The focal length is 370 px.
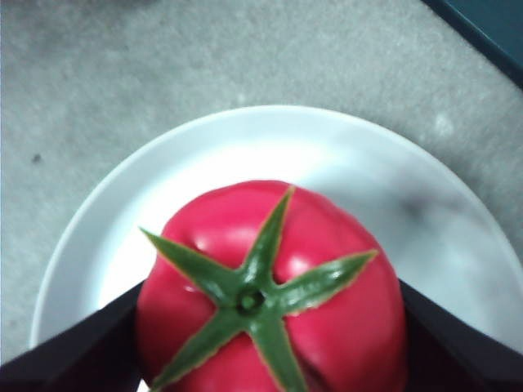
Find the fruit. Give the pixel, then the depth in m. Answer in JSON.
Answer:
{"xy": [270, 294], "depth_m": 0.086}

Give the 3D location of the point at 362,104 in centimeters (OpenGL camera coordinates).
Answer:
(4.2, 4.0, -16.3)

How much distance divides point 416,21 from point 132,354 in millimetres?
172

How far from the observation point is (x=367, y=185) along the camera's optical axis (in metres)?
0.152

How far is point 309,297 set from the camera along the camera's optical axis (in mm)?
84

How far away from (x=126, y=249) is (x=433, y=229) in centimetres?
12.8

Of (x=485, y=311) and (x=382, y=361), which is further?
(x=485, y=311)

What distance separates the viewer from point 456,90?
0.159m

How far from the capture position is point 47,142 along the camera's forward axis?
0.182m

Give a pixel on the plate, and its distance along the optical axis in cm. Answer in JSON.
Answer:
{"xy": [82, 237], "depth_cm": 15.5}

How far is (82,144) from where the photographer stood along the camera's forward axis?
0.588 feet

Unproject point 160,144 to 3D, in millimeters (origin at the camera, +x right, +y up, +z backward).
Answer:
(-45, 21, -153)

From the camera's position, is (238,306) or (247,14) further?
(247,14)

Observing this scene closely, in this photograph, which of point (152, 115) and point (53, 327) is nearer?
point (53, 327)

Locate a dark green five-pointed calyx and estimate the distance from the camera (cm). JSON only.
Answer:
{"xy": [249, 298], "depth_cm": 8.6}

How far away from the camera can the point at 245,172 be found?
0.161m

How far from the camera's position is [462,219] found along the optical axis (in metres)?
0.138

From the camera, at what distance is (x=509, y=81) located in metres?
0.156

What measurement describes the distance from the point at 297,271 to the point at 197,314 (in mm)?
26

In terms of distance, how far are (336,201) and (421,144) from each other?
1.72 inches
